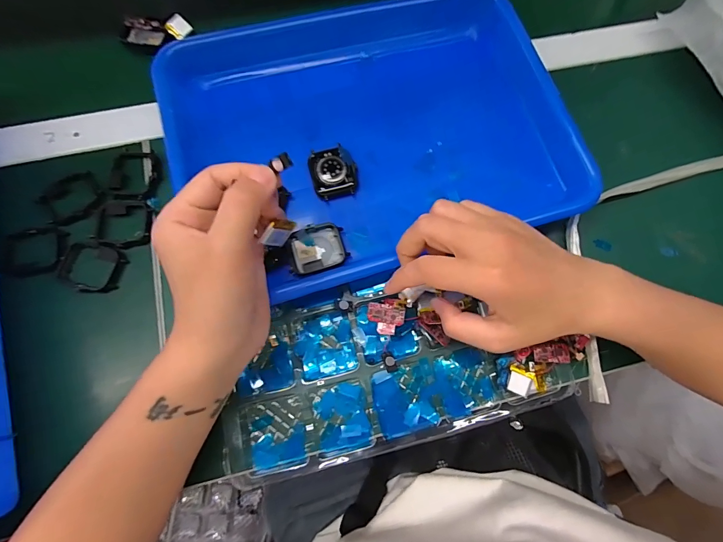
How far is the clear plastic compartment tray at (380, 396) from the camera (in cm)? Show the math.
Opposite edges: (222, 449), (585, 359)
Actual span ≈ 29.1 cm
Apparent span = √((585 − 222)² + (449 − 359)²) = 374 px
Focal length ≈ 370 px
Depth = focal length × actual span ÷ apparent span = 370 × 29.1 ÷ 374 = 28.8 cm
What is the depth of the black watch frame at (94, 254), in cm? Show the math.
Opposite edges: (59, 265), (128, 265)
Actual span ≈ 5.5 cm
Apparent span = 128 − 59 = 69 px
Depth = focal length × actual span ÷ apparent span = 370 × 5.5 ÷ 69 = 29.5 cm
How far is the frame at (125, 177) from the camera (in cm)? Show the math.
Opposite edges: (108, 177), (163, 177)
Actual span ≈ 4.7 cm
Apparent span = 163 − 108 = 55 px
Depth = focal length × actual span ÷ apparent span = 370 × 4.7 ÷ 55 = 31.6 cm
